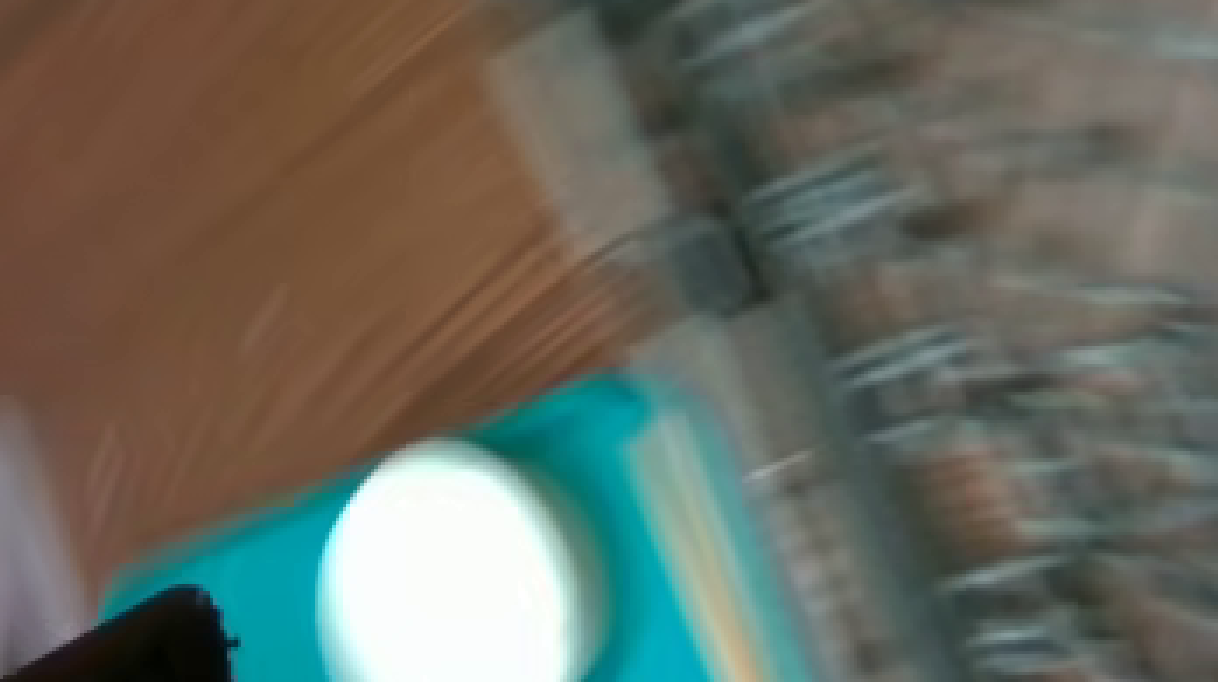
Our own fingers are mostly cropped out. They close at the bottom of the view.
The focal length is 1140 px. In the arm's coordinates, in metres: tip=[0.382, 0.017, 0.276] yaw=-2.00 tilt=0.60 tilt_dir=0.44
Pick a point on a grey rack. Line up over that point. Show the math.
Grey rack: pixel (1128, 313)
Where the gripper would land: (1164, 316)
Gap right in the picture ~ -0.010 m
Gap up in the picture ~ 0.001 m
Picture right, in the arm's axes = (cos(yaw), sin(yaw)) = (cos(-2.00), sin(-2.00)) = (-0.416, -0.909)
Picture up, in the arm's axes = (-sin(yaw), cos(yaw)) = (0.909, -0.416)
Move = gap right * picture right + gap up * picture up = -0.010 * (-0.416, -0.909) + 0.001 * (0.909, -0.416) = (0.005, 0.009) m
Goal = tip + move = (0.382, 0.017) + (0.005, 0.009) = (0.387, 0.026) m
Distance to move = sqrt(0.005**2 + 0.009**2) = 0.010 m
Lined up already (within 0.02 m)? 0.010 < 0.02, so yes
